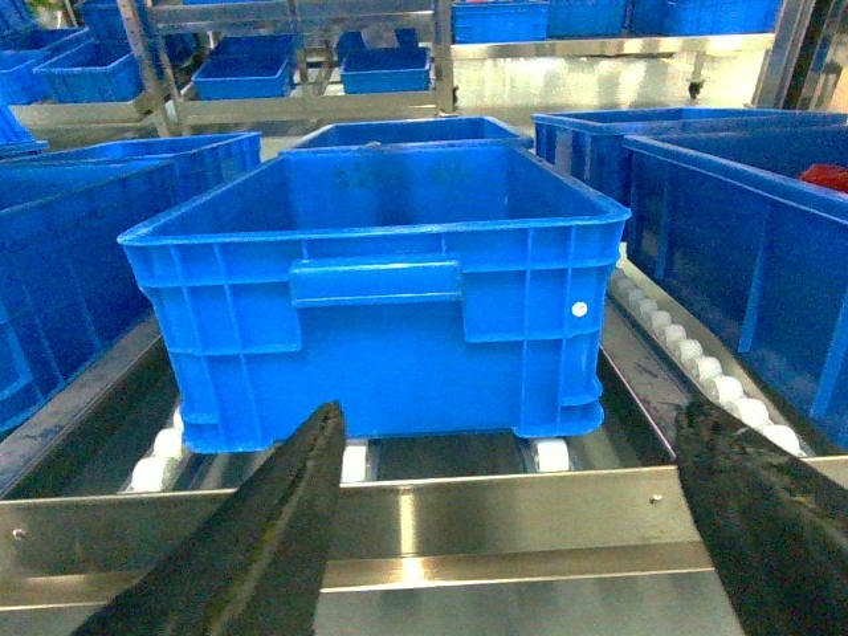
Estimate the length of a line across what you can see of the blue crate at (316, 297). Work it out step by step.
Physical size: about 29.0 cm
Endpoints: (154, 305), (604, 285)
Apparent size = sqrt((604 - 154)^2 + (305 - 285)^2) = 450 px
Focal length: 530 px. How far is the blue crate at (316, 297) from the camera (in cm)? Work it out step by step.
Depth = focal length * physical size / apparent size = 530 * 29.0 / 450 = 34.2 cm
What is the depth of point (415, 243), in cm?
32.0
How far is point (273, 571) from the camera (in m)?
0.066
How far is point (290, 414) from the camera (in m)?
0.379
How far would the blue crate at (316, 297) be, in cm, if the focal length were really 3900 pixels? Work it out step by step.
Depth = focal length * physical size / apparent size = 3900 * 29.0 / 450 = 251.3 cm
